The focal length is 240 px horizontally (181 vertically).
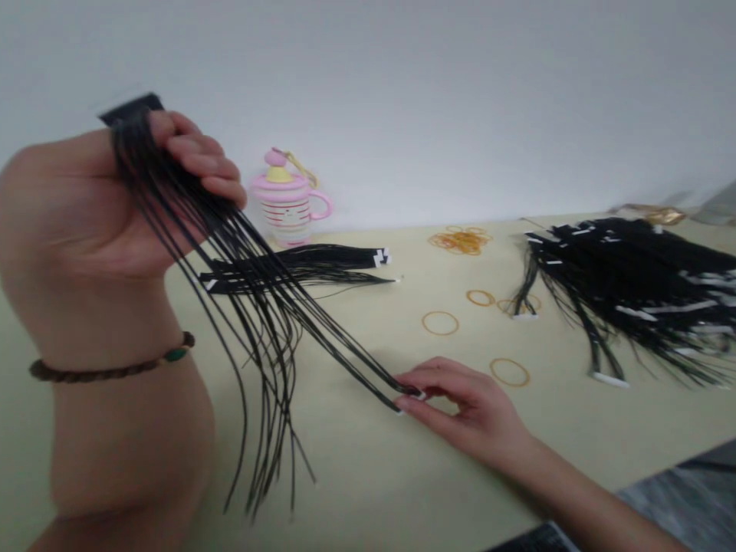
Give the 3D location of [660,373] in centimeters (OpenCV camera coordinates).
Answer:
(36.0, 16.0, 29.6)

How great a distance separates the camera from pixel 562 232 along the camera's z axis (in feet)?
1.812

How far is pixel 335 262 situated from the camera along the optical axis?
0.461 meters

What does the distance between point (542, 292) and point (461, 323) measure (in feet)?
0.628

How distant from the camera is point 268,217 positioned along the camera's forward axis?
452 mm

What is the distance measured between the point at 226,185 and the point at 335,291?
0.284 m

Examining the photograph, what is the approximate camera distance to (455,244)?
0.561 metres

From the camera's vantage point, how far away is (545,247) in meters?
0.535

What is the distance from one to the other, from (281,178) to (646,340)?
0.636 metres

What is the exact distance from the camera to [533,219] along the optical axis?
2.390 feet

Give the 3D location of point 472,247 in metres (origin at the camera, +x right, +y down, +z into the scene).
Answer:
(0.239, -0.086, 0.550)

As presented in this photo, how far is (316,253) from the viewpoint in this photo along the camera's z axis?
48.4cm

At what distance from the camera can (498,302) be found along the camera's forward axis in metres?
0.397

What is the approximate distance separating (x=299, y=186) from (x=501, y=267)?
434 mm

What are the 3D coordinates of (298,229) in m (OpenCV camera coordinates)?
(-0.133, -0.121, 0.471)

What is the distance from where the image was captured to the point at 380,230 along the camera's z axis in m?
0.604
